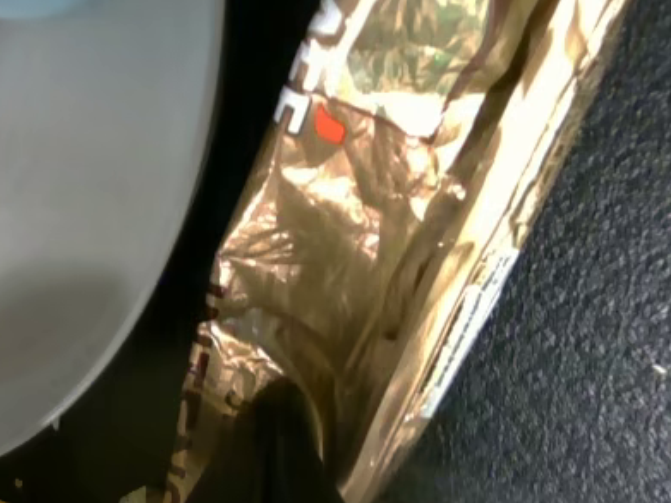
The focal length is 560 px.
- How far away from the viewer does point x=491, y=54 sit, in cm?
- 7.9 cm
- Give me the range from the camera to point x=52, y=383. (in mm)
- 104 mm
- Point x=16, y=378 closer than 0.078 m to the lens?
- No
